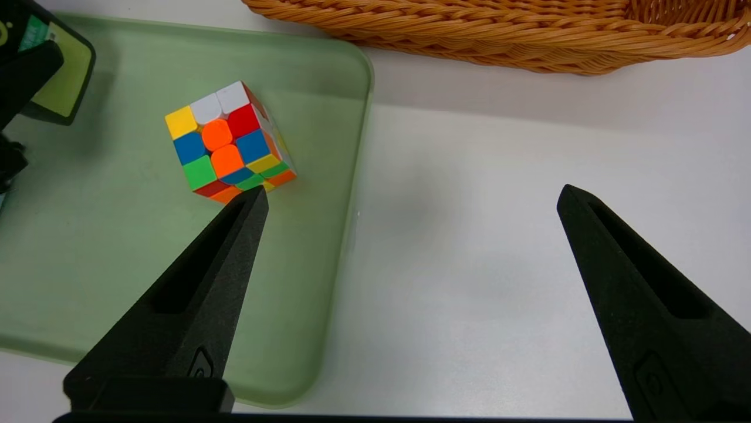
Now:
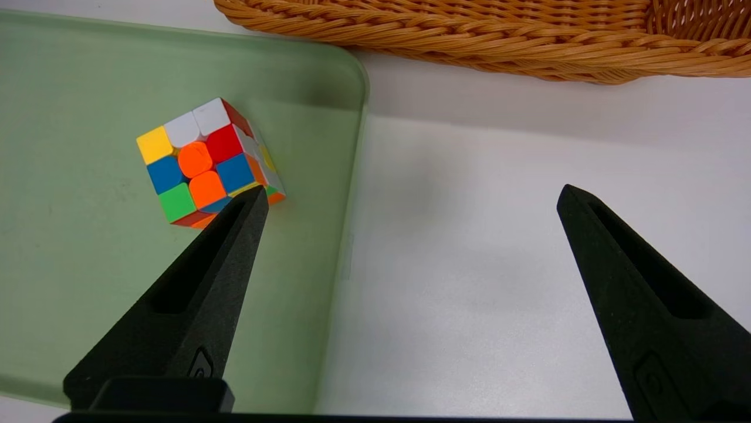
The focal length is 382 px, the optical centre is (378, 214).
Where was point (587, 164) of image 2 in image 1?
[575, 148]
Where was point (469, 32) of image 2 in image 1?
[462, 18]
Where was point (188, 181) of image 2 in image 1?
[210, 153]
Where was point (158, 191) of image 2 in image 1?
[183, 163]
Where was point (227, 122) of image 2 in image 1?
[247, 102]
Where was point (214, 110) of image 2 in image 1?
[235, 91]
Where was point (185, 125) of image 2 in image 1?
[209, 104]
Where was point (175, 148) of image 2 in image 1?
[199, 125]
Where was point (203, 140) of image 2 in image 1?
[224, 117]
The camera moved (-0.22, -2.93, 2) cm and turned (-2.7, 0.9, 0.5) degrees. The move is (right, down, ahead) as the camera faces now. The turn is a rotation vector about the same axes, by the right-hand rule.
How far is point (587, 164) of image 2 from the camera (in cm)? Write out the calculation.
In image 1: (575, 148)
Lens distortion: small
Corrected for the turn = (575, 148) rotated by (2.7, -0.9, -0.5) degrees = (569, 128)
Disparity in y = 128 - 164 = -36 px
Pixels from centre = 128 - 214 = -86 px
Depth = (focal length * move down - pixels from centre * move ahead) / disparity = (382 * (-2.93) - (-86) * 2) / (-36) = (-1119.26 - (-172)) / (-36) = -947.26 / (-36) = 26.3 cm
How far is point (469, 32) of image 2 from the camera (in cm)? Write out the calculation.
In image 1: (462, 18)
Lens distortion: small
Corrected for the turn = (462, 18) rotated by (2.7, -0.9, -0.5) degrees = (456, -5)
Disparity in y = -5 - 32 = -37 px
Pixels from centre = -5 - 214 = -219 px
Depth = (focal length * move down - pixels from centre * move ahead) / disparity = (382 * (-2.93) - (-219) * 2) / (-37) = (-1119.26 - (-438)) / (-37) = -681.26 / (-37) = 18.4 cm
